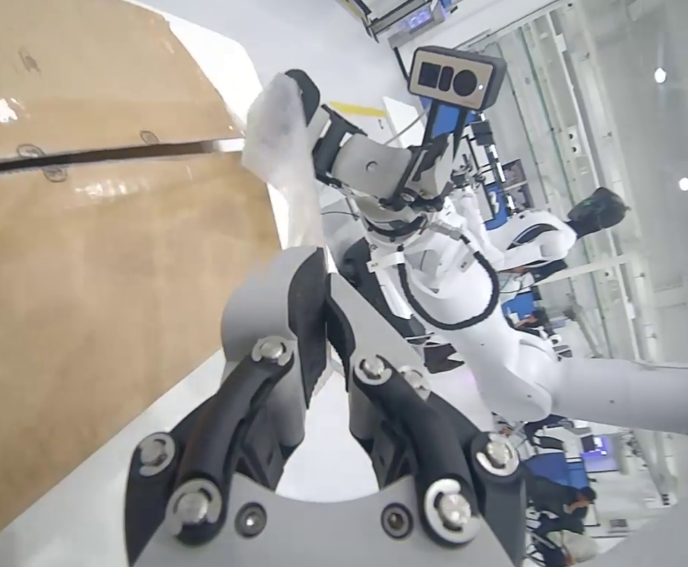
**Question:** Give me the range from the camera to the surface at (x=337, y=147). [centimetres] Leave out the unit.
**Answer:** 26

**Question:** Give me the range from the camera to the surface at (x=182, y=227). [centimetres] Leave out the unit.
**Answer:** 21

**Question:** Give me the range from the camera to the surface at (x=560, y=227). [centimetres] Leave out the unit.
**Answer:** 167

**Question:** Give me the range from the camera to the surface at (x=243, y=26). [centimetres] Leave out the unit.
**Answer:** 197

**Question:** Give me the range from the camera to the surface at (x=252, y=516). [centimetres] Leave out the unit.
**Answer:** 6

